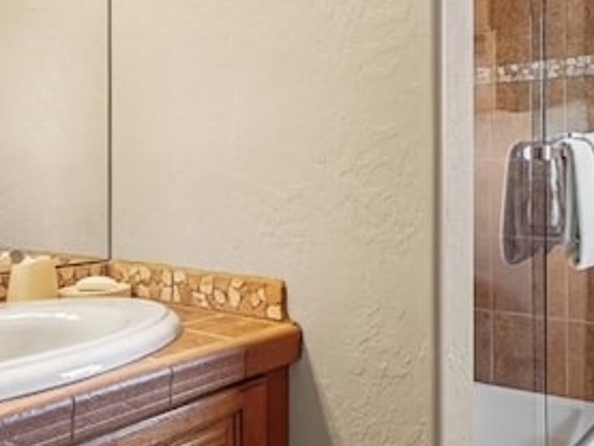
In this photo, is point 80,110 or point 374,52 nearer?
point 374,52

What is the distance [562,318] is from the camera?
2.07 meters

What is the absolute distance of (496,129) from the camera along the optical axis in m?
1.64

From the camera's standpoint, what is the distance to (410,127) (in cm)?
104

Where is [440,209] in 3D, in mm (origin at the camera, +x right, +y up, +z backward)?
(216, 22, -1029)

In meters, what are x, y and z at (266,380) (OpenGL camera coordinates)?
(-0.04, -0.25, -1.15)

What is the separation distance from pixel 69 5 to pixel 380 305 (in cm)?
88

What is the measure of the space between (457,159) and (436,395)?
1.18 ft

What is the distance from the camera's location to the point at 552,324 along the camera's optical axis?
201 cm

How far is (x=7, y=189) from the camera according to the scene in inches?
56.0

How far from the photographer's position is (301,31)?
1.14 m

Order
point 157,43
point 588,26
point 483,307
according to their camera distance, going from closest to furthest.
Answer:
point 157,43 < point 483,307 < point 588,26

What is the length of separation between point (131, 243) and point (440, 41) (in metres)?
0.73

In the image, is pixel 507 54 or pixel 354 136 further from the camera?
pixel 507 54

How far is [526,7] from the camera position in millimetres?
1753

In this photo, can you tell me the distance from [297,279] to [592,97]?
1402 mm

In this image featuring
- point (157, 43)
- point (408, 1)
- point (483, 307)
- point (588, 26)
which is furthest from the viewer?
point (588, 26)

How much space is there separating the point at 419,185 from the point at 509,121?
0.78m

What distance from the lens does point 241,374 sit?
1081 millimetres

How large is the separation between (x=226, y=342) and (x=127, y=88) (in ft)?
1.91

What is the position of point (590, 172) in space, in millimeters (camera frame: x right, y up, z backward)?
(769, 132, -1756)

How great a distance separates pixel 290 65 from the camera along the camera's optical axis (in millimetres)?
1151

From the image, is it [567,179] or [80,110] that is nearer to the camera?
[80,110]
